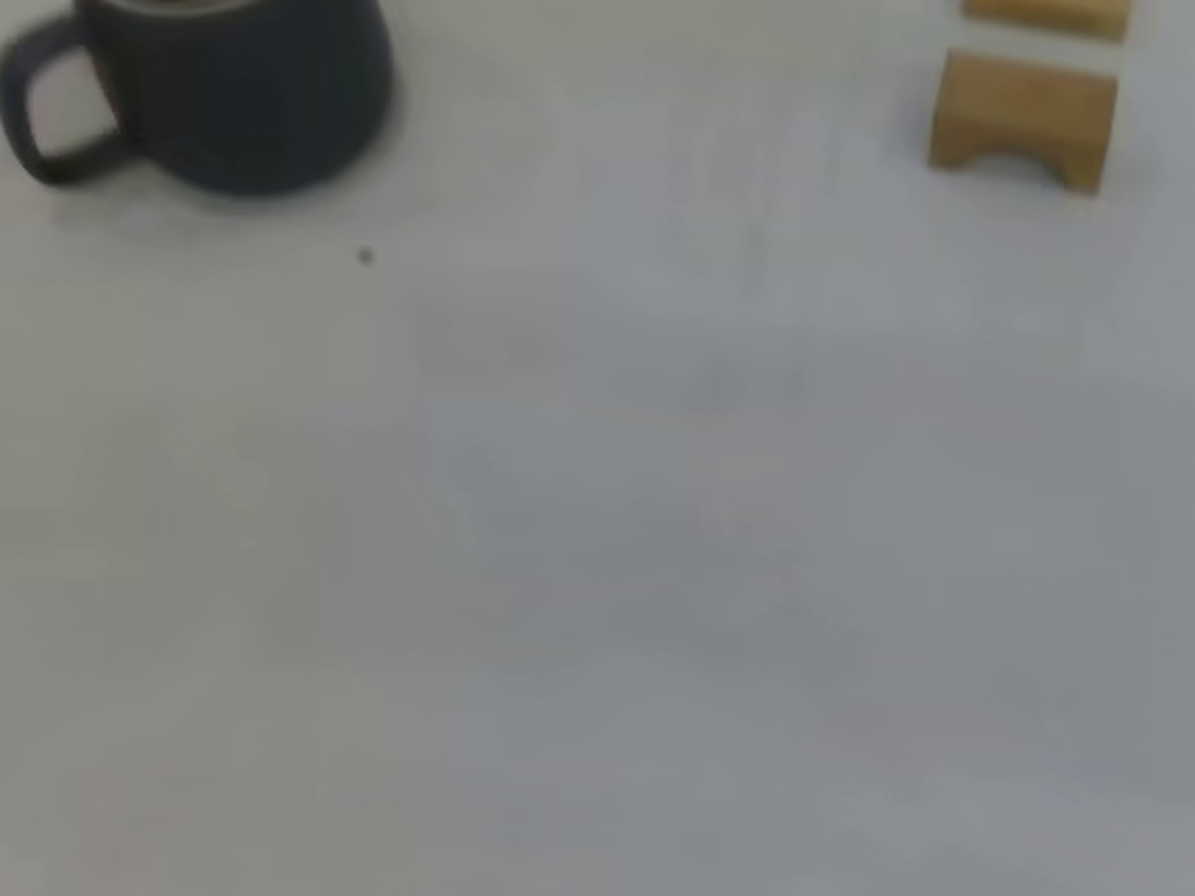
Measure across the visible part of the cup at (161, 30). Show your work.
Real size ≈ 10.7 cm
Endpoints: (32, 30), (386, 30)
Size in the image = 386 - 32 = 354 px
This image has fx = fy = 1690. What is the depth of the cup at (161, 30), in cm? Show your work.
Distance = focal length · real size / size in the image = 1690 · 10.7 / 354 = 51.1 cm
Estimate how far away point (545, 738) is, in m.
0.492
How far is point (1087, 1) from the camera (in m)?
0.615
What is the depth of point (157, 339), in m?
0.547
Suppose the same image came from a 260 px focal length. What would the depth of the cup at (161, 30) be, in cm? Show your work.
Distance = focal length · real size / size in the image = 260 · 10.7 / 354 = 7.9 cm
